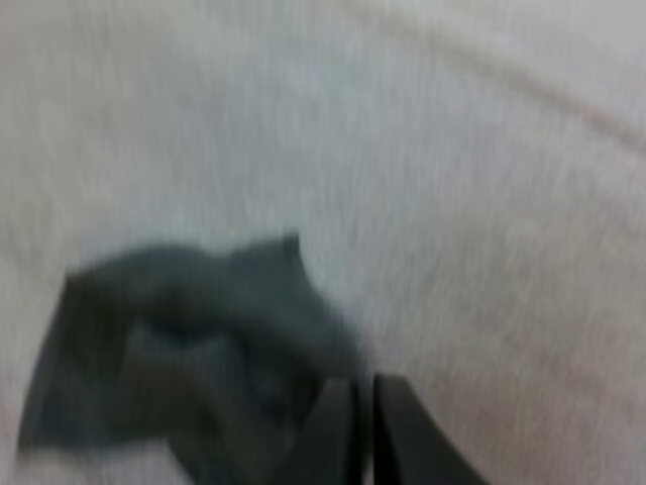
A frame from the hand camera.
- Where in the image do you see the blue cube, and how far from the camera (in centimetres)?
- I don't see a blue cube.
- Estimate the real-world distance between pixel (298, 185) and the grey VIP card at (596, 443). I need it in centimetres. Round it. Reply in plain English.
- I can't tell, because I don't see any grey VIP card.
